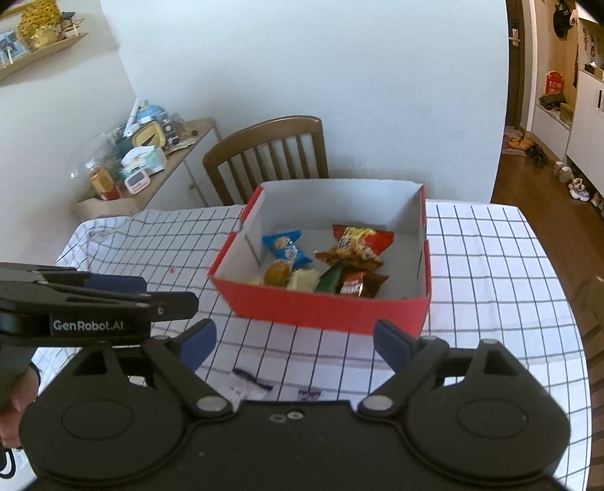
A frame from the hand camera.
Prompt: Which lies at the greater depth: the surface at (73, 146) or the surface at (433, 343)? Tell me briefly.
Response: Farther: the surface at (73, 146)

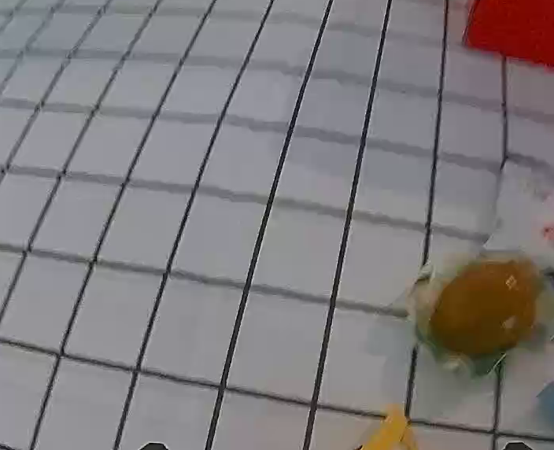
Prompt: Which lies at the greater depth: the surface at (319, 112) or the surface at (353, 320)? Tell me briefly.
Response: Farther: the surface at (319, 112)

